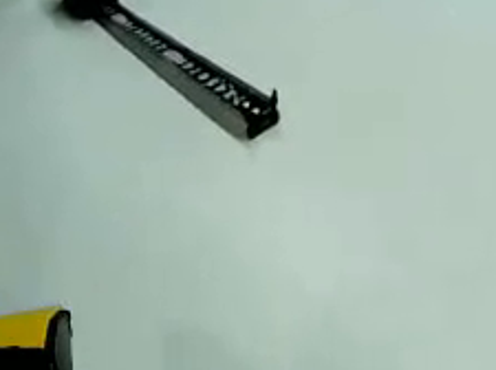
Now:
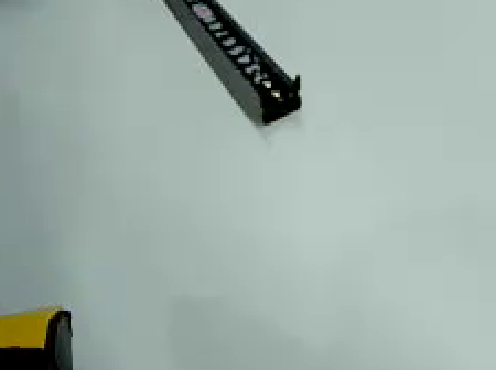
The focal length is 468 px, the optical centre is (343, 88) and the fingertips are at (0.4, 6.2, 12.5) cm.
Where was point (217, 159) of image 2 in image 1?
[203, 177]
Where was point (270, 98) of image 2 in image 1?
[251, 114]
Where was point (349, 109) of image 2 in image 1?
[322, 119]
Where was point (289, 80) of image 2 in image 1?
[266, 97]
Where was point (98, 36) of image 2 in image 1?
[73, 88]
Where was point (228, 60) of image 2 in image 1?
[205, 91]
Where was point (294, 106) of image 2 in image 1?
[274, 120]
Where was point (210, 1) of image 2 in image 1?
[178, 46]
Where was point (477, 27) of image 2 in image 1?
[421, 41]
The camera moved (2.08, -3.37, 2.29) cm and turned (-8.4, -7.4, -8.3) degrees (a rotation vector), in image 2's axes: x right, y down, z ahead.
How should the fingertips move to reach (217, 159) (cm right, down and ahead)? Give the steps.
Same point in image 1: (203, 177)
Lens distortion: small
With the camera's turn undone = (203, 177) rotated by (8.4, 7.4, 8.3) degrees = (262, 90)
Disparity in y = 90 − 159 = -69 px
Pixels from centre = 90 − 88 = 2 px
Depth = (focal length × move down − pixels from centre × move ahead) / disparity = (468 × (-3.37) − 2 × 2.29) / (-69) = (-1577.16 − 4.58) / (-69) = -1581.74 / (-69) = 22.9 cm
Right of the camera ≈ -6.4 cm
Down from the camera ≈ 3.6 cm
Offset = (right, down, depth) − fingertips = (-6.4, 3.6, 22.9) − (0.4, 6.2, 12.5) = (-6.8, -2.6, 10.4) cm
Between the fingers? no
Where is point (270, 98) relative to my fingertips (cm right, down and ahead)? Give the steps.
Same point in image 1: (251, 114)
Lens distortion: small
With the camera's turn undone = (251, 114) rotated by (8.4, 7.4, 8.3) degrees = (314, 36)
Disparity in y = 36 − 98 = -62 px
Pixels from centre = 36 − 88 = -52 px
Depth = (focal length × move down − pixels from centre × move ahead) / disparity = (468 × (-3.37) − (-52) × 2.29) / (-62) = (-1577.16 − (-119.08)) / (-62) = -1458.08 / (-62) = 23.5 cm
Right of the camera = (x − centre x) × depth / focal length = (270 − 343) × 23.5 / 468 = -3.7 cm
Down from the camera = (y − centre y) × depth / focal length = (98 − 88) × 23.5 / 468 = 0.5 cm
Offset = (right, down, depth) − fingertips = (-3.7, 0.5, 23.5) − (0.4, 6.2, 12.5) = (-4.1, -5.7, 11.0) cm
Between the fingers? no
